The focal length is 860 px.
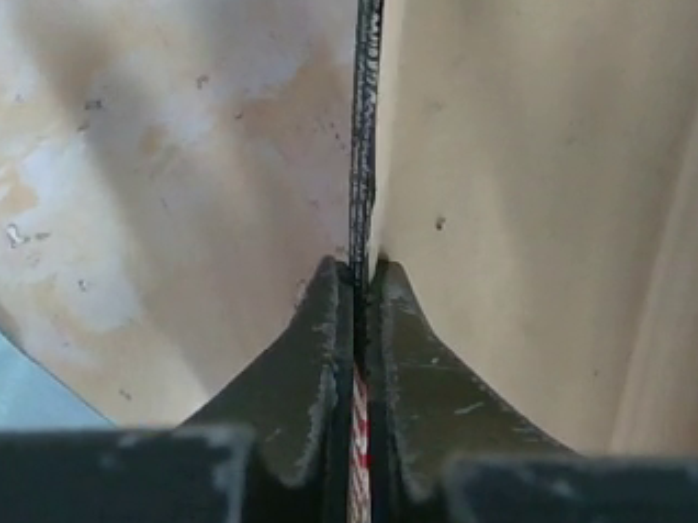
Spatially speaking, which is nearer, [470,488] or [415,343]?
[470,488]

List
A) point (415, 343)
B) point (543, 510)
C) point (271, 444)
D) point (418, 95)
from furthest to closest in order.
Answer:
point (418, 95) → point (415, 343) → point (271, 444) → point (543, 510)

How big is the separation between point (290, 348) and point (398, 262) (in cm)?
4.3

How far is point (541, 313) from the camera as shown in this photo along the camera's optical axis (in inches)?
6.57

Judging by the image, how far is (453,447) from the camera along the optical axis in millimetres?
77

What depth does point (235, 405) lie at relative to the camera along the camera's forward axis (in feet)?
0.29

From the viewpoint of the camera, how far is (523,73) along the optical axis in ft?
0.47

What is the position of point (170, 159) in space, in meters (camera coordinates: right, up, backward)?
(-0.036, 0.021, -0.172)

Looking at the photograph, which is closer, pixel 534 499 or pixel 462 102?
pixel 534 499

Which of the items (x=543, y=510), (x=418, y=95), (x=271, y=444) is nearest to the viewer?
(x=543, y=510)

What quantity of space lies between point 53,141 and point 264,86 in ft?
0.14

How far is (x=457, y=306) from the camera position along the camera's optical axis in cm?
15.6

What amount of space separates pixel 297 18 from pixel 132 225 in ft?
0.18

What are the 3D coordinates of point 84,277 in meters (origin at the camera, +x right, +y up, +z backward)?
(-0.051, -0.003, -0.167)

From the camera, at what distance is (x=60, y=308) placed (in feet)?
0.54

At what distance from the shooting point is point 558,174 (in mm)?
156

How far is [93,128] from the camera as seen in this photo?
0.541ft

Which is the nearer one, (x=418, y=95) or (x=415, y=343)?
(x=415, y=343)

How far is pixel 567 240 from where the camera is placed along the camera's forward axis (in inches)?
6.40

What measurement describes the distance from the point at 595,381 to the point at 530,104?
6.2cm

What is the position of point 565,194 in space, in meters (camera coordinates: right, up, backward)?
(0.040, 0.013, -0.158)

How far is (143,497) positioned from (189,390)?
0.483ft

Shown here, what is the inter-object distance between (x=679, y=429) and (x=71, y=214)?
4.97 inches
